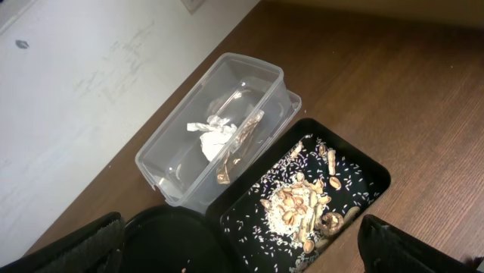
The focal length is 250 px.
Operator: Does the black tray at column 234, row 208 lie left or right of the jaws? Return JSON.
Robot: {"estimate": "left"}
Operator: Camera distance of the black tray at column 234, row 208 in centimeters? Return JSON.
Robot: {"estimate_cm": 47.0}
